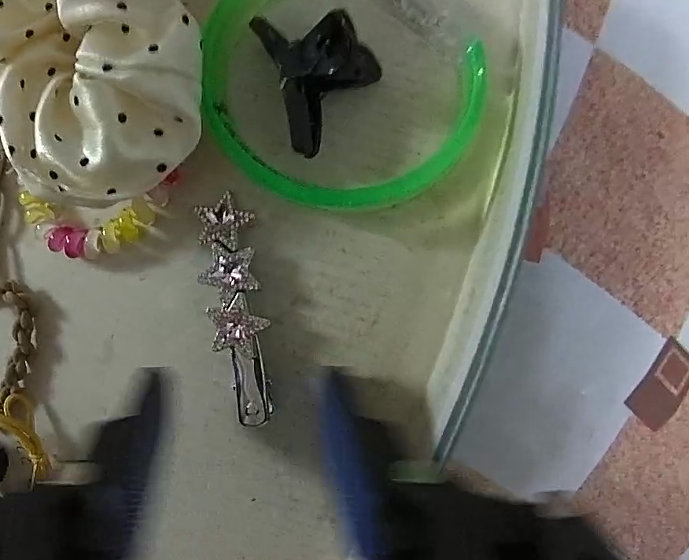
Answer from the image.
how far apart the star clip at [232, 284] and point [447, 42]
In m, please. Roughly 0.091 meters in a straight line.
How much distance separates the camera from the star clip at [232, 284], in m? The depth is 0.128 meters.
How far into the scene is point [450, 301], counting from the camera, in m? Around 0.131 meters.
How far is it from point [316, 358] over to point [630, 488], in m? About 0.117 meters apart.
